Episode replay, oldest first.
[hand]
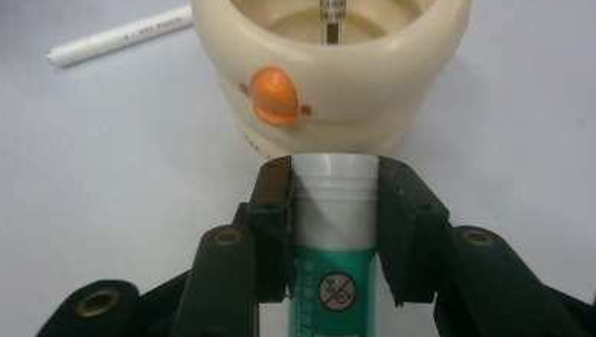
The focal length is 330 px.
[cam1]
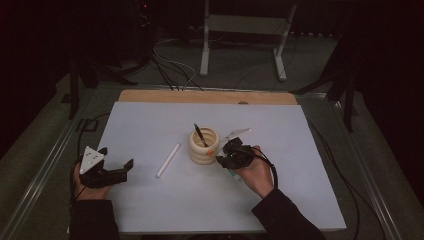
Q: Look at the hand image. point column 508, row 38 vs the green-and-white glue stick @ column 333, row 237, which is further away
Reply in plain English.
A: Point column 508, row 38 is further away.
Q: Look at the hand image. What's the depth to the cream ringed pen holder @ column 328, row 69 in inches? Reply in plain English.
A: It's about 3.9 inches away.
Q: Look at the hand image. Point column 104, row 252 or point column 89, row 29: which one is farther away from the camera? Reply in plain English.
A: Point column 89, row 29, by depth.
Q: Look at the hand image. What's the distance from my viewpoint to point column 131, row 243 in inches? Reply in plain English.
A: Maybe 7.1 inches.
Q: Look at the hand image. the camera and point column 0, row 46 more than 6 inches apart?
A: yes
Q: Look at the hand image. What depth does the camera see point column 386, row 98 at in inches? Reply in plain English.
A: Roughly 4.2 inches.
